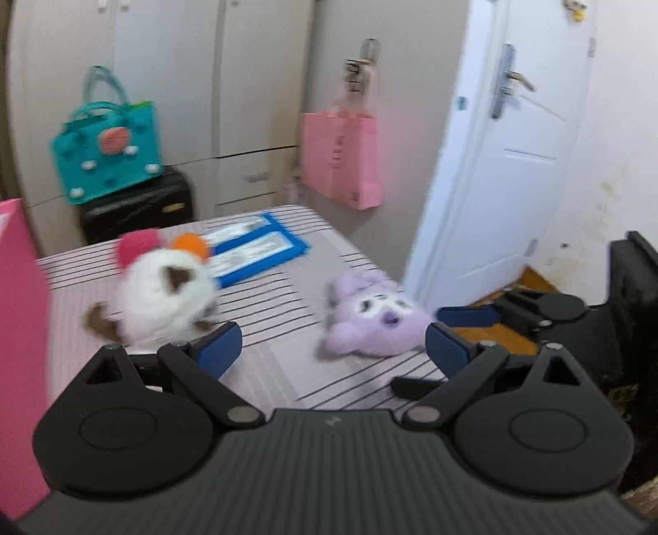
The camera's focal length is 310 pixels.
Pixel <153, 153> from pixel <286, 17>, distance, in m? 0.670
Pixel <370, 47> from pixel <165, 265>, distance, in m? 0.884
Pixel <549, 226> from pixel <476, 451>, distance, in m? 1.654
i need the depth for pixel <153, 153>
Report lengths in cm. 69.9
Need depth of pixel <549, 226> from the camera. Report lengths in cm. 128.1
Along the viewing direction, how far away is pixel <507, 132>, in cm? 76.1
